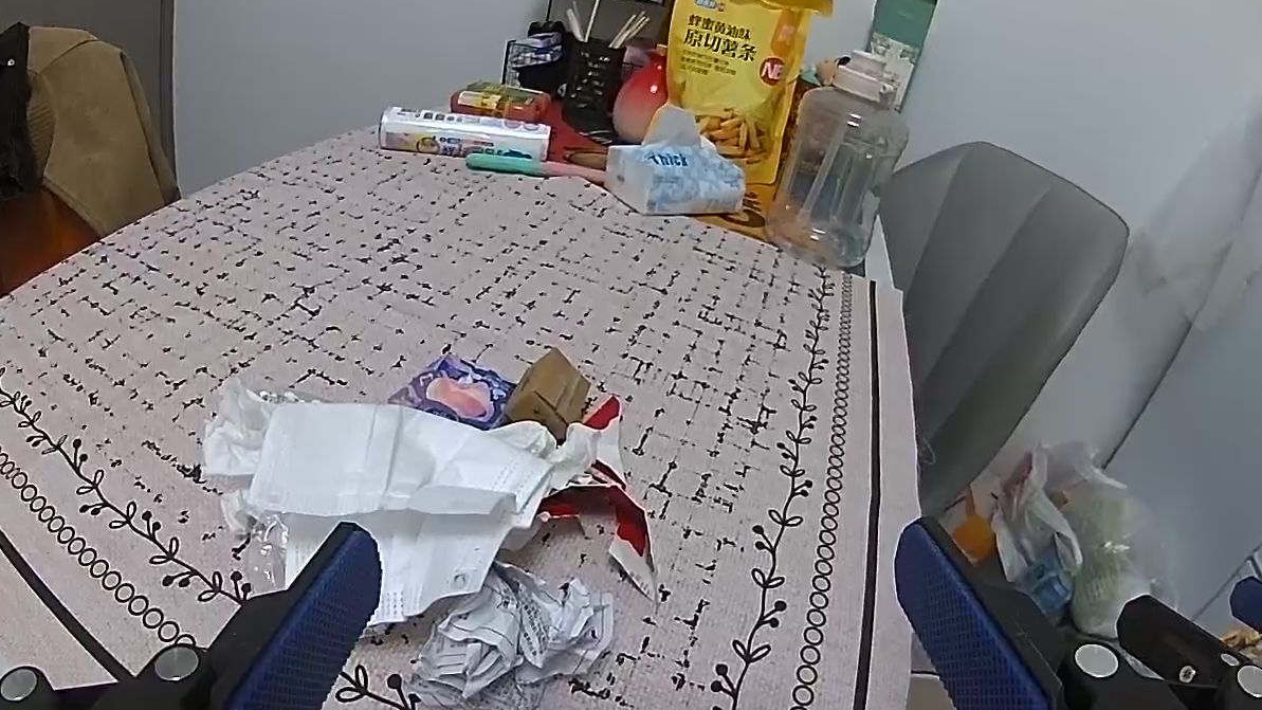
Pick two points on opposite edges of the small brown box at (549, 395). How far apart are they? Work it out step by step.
Physical size ≈ 4.0 cm
Edge pixels: (521, 379), (583, 414)
Size in pixels = √((583 - 521)² + (414 - 379)²) = 71 px
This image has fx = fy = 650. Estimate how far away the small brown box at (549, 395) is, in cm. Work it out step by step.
Distance from the camera = focal length · physical size / size in pixels = 650 · 4.0 / 71 = 36.6 cm
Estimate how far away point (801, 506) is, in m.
0.362
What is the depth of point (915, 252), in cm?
97.9
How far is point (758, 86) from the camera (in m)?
0.784
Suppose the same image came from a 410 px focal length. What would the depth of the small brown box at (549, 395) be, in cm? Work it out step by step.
Distance from the camera = focal length · physical size / size in pixels = 410 · 4.0 / 71 = 23.1 cm
